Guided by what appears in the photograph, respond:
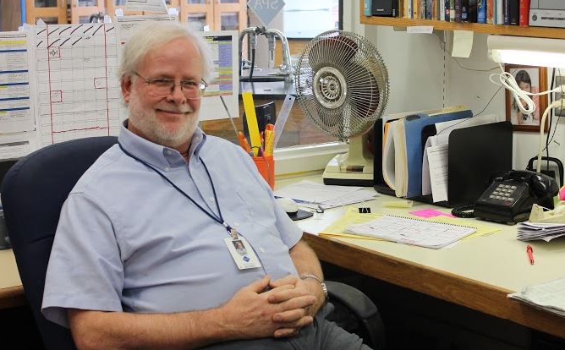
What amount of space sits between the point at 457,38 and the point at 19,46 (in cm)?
130

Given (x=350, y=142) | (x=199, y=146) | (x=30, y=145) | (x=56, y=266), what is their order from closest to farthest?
1. (x=56, y=266)
2. (x=199, y=146)
3. (x=30, y=145)
4. (x=350, y=142)

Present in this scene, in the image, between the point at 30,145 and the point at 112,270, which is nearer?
the point at 112,270

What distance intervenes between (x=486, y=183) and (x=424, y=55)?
69 cm

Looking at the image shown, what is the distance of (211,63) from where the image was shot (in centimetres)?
201

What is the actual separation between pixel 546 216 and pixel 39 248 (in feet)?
4.23

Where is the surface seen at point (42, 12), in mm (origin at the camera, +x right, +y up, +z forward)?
(-746, 507, 2554)

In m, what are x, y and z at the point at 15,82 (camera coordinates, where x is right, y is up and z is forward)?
(-0.74, 0.26, 2.29)

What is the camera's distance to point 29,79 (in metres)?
2.31

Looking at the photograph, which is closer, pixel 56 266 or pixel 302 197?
pixel 56 266

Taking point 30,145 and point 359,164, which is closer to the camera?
point 30,145

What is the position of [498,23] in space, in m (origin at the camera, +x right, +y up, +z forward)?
(0.62, 0.44, 2.32)

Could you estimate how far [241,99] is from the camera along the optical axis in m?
2.81

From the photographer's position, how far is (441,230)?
2.19 m

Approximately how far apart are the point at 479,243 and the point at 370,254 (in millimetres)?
286

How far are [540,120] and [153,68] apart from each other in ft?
4.44

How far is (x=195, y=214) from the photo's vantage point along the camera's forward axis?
183 centimetres

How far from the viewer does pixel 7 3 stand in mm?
2333

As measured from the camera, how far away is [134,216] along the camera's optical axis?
1734mm

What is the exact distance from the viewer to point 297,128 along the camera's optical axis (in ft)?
9.96

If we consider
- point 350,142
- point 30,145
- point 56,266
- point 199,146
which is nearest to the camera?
point 56,266

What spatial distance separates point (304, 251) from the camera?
79.9 inches

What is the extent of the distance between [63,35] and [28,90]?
0.19 meters
